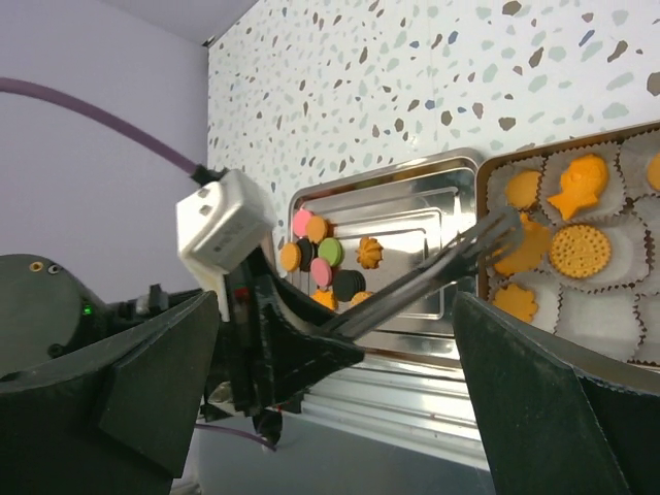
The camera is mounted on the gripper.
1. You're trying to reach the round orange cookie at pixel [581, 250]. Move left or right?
right
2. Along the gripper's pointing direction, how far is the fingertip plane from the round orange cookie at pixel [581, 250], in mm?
149
